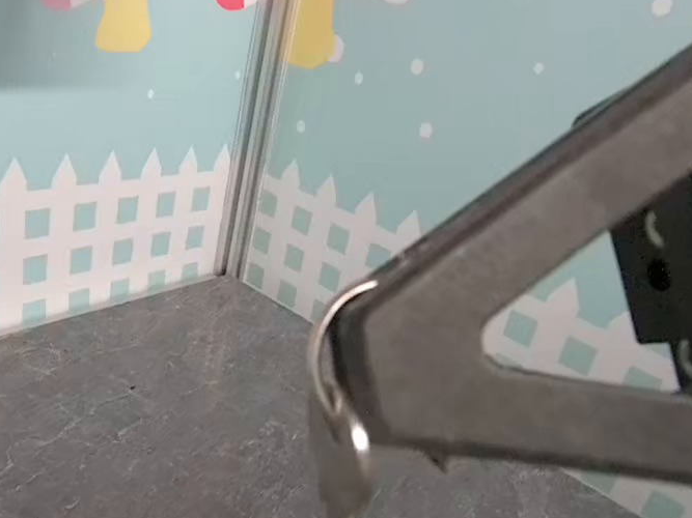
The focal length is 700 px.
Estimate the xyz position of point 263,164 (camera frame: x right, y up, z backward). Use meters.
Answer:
(-0.117, 0.117, -0.927)

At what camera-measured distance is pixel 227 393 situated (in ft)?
2.20

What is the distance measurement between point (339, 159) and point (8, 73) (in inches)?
15.42

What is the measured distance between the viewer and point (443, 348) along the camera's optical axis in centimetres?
8.5

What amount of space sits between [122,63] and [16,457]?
0.41 meters

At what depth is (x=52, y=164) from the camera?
2.268 feet

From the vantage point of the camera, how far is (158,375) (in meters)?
0.67

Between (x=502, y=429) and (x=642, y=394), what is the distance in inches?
0.67

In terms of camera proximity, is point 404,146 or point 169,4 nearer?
point 169,4

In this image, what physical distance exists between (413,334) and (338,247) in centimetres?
79.6

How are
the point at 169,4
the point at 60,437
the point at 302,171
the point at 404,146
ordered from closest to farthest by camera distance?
1. the point at 60,437
2. the point at 169,4
3. the point at 404,146
4. the point at 302,171

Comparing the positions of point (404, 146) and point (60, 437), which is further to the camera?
point (404, 146)

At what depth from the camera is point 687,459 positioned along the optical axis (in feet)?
0.29

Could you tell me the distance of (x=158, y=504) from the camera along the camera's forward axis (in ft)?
1.67

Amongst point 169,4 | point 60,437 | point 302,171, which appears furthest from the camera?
point 302,171

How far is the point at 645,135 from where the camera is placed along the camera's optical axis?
0.294ft

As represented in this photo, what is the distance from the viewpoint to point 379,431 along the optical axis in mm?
84

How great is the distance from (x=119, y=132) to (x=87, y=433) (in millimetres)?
336

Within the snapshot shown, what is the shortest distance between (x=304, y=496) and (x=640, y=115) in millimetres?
520

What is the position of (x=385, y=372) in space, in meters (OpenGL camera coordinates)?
(0.004, -0.013, -0.083)

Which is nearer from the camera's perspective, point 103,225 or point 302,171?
point 103,225

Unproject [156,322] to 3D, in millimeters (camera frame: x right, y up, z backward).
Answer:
(-216, -67, -754)

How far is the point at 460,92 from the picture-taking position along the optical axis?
0.77m
